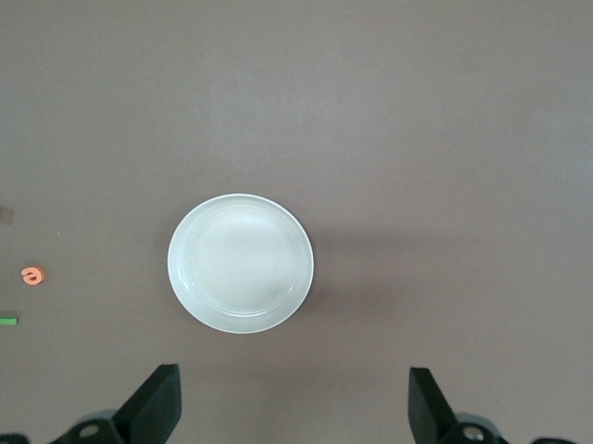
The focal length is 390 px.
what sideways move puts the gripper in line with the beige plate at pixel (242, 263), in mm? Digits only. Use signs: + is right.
-100

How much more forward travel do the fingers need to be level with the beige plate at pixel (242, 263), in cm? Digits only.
38.6

